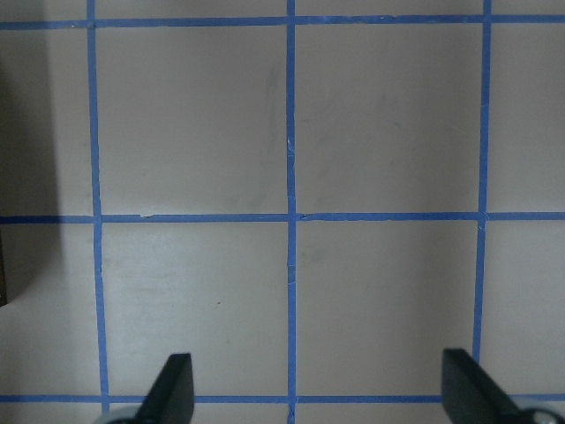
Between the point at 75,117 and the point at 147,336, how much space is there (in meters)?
0.29

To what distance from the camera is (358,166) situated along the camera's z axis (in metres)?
0.51

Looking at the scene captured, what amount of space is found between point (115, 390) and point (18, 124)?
0.36 meters

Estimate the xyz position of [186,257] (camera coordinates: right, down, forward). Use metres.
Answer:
(-0.124, 0.058, 0.520)

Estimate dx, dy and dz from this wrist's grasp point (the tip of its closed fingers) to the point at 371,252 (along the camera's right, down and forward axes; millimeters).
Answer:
(97, -7, 357)

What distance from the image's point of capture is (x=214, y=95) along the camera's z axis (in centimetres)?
50.3

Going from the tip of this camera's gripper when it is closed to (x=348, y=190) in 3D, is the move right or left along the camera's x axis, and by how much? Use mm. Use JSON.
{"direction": "right", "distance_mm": 68}

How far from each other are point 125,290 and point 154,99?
0.797ft

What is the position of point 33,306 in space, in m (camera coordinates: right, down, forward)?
(-0.324, 0.121, 0.527)

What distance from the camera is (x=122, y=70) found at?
50.1cm

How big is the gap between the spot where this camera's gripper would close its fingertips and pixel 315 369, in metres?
0.40

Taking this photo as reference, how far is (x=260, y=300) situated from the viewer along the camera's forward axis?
20.61 inches

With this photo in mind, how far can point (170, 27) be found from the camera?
0.50m

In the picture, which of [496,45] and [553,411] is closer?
[496,45]

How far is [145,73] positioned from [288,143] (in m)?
0.19

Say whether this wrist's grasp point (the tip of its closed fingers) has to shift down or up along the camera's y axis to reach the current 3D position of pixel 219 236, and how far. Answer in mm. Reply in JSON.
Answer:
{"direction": "up", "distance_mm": 27}

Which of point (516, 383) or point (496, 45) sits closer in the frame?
point (496, 45)

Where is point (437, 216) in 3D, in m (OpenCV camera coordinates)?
(0.191, 0.006, 0.512)

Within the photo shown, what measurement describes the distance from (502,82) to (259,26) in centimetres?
30.3

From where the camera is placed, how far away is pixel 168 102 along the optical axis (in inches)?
19.84

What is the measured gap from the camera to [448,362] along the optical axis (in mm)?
139

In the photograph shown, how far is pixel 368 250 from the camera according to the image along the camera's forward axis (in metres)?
0.52

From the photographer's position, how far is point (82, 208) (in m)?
0.52

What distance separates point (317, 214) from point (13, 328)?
1.376 feet
